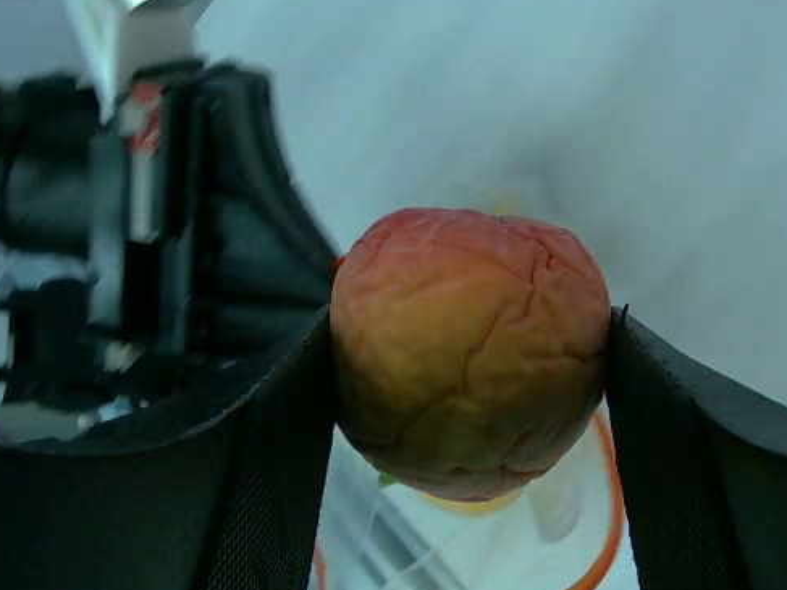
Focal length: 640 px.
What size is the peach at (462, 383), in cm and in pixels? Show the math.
Physical size ≈ 5.8 cm
Edge pixels: (450, 498), (481, 212)
Apparent size = sqrt((481 - 450)^2 + (498 - 212)^2) = 288 px
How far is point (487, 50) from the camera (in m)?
0.484
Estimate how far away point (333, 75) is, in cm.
53.4
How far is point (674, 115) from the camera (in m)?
0.423
